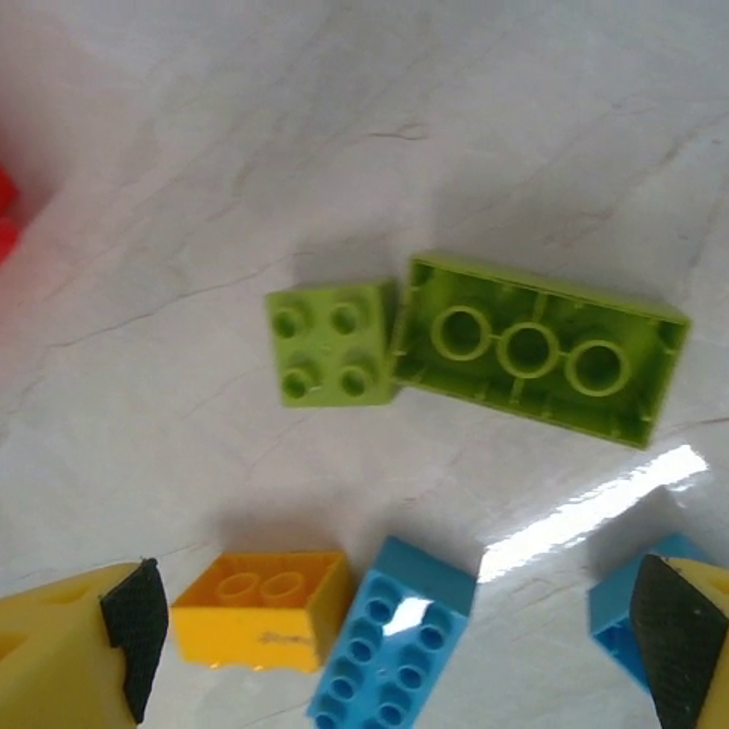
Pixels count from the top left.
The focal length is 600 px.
The horizontal direction the blue brick seen at 392,640 must move in the image to reach the yellow brick seen at 261,612 is left.
best vertical move in the frame to get closer to the yellow brick seen at 261,612: down
